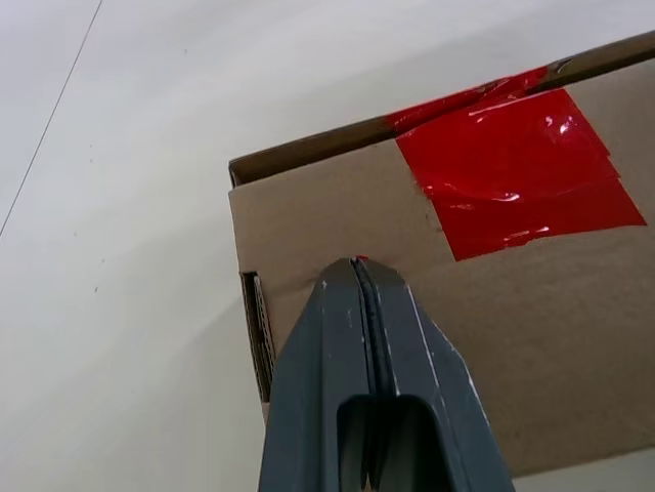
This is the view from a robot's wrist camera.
- Work out how far the point at column 54, row 140 is from the camera's viewpoint. A rough figure will do. Don't use digits.
- Twenty-four centimetres.
- How far off is the point at column 329, row 277 from whoever took this picture? A rough figure will do. Don't use digits.
- Eight centimetres.
- Depth estimate for the point at column 352, row 199, please. A rough figure will do. Don't use digits.
- Eleven centimetres.
